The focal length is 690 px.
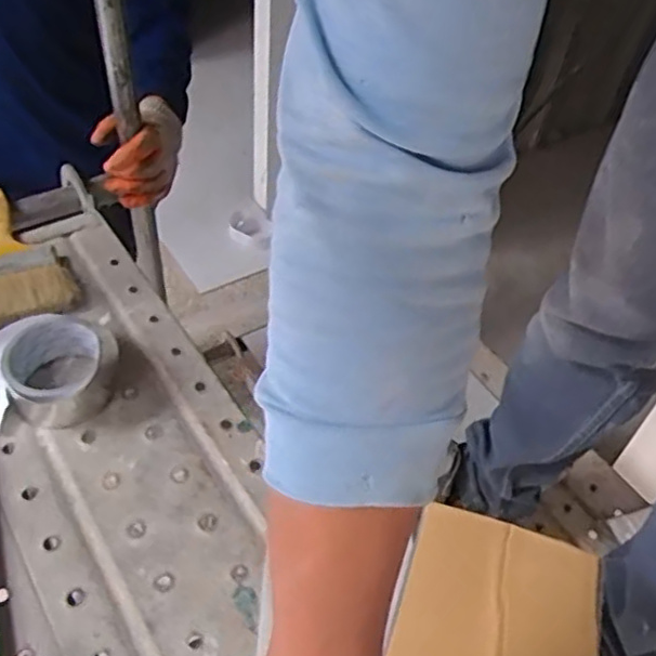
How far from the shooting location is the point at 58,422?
588 millimetres

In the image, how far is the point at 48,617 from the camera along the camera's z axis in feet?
1.600

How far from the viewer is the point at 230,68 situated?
6.169 ft

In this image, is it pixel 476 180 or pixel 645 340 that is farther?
pixel 645 340

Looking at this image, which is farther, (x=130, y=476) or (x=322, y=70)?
(x=130, y=476)

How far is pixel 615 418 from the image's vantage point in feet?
2.404

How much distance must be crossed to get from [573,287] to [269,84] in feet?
4.663

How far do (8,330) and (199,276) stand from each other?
1251 mm

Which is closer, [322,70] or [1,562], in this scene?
[322,70]

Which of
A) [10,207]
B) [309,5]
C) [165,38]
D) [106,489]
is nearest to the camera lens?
[309,5]

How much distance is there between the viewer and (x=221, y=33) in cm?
181.8

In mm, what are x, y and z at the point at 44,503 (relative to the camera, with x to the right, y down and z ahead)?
(-225, 139, 548)

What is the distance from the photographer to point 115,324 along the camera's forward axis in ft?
2.178

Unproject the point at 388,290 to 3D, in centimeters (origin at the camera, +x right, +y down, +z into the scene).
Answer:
(2.4, -1.5, 27.3)

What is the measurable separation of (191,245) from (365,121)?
170.8 cm

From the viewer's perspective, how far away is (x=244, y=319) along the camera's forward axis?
1684 millimetres

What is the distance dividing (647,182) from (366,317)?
0.361 metres

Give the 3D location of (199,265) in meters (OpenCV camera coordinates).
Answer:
(-0.349, -0.170, 1.863)

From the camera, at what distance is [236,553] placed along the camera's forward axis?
525 millimetres

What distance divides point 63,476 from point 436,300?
1.335 ft

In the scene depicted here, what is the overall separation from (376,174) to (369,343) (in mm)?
66

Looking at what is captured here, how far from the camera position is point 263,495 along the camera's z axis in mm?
568

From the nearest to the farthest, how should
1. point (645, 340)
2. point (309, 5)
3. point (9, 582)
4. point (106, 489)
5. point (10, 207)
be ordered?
point (309, 5) < point (9, 582) < point (106, 489) < point (645, 340) < point (10, 207)
